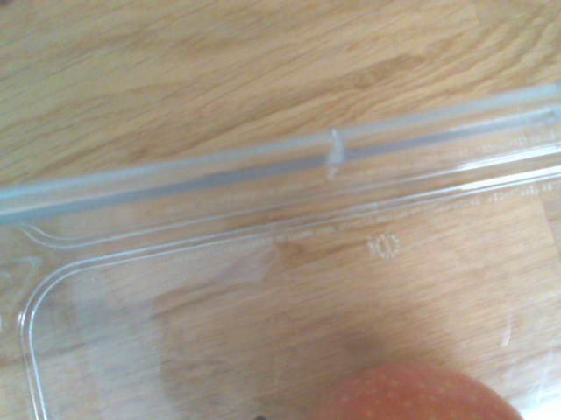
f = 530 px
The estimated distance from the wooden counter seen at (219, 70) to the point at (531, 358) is 154 mm.
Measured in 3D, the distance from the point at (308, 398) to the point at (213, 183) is 85 mm.
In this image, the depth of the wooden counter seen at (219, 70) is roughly 189 mm.
